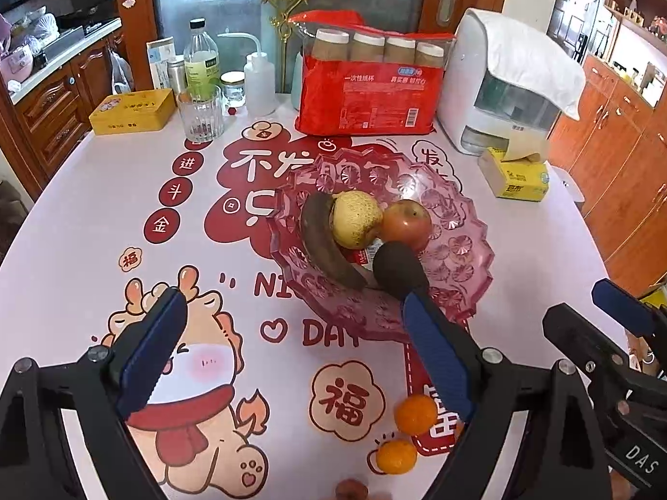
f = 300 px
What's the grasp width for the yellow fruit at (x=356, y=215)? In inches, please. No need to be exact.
2in.

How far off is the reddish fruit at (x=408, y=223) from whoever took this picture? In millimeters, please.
341mm.

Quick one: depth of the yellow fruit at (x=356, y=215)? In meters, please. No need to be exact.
0.33m.

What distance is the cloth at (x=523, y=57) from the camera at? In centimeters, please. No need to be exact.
35cm.

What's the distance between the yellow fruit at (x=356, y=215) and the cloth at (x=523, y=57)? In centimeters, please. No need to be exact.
43cm.

